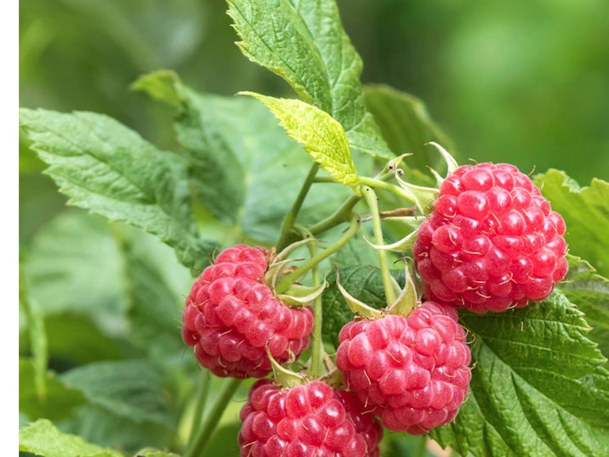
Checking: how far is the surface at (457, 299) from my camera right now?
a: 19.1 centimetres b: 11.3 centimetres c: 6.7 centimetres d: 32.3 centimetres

a

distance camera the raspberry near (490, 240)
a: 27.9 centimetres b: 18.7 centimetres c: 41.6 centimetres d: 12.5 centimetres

b

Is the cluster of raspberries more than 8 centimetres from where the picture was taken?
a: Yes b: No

a

